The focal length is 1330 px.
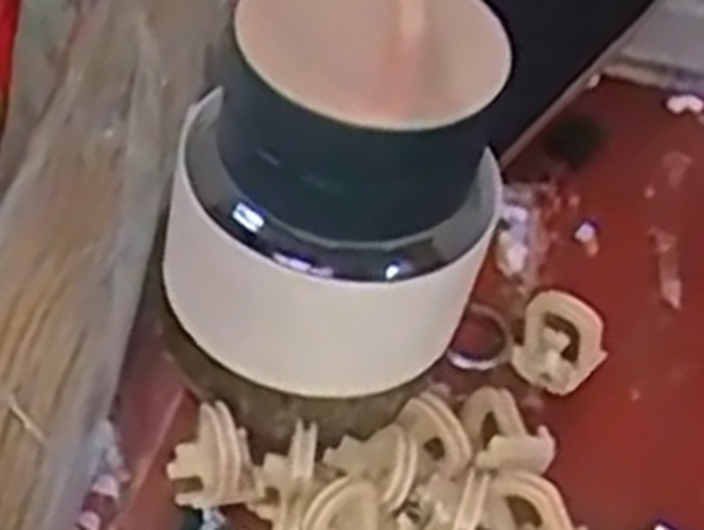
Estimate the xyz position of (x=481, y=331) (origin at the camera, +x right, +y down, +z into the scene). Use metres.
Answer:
(0.037, 0.019, 0.387)

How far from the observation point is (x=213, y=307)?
1.037ft

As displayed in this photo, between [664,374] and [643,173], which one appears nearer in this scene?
[664,374]

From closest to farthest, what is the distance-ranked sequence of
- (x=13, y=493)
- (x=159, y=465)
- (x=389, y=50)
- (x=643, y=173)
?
(x=389, y=50) → (x=13, y=493) → (x=159, y=465) → (x=643, y=173)

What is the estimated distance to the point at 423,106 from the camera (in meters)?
0.273

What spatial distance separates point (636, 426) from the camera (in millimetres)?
374

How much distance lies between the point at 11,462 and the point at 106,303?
5.6 cm

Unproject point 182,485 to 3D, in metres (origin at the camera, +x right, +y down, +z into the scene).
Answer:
(-0.043, 0.056, 0.336)

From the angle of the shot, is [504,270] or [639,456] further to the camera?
[504,270]

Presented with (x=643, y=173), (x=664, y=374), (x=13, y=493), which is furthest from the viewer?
(x=643, y=173)

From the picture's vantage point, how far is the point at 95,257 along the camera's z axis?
0.358 metres

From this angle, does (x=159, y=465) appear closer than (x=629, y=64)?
Yes

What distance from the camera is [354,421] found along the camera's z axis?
337 millimetres

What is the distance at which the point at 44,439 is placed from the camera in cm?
31.7

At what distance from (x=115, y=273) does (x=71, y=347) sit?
0.027m

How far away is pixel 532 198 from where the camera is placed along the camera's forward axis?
17.06 inches

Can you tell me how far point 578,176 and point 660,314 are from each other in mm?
61

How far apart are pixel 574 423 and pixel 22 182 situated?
0.558ft

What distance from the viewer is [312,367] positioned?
1.026ft

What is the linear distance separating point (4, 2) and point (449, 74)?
0.695 meters

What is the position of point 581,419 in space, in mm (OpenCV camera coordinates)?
(63, 43, 376)

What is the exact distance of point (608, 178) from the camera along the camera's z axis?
44.3cm

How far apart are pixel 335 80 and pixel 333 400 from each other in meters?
0.091
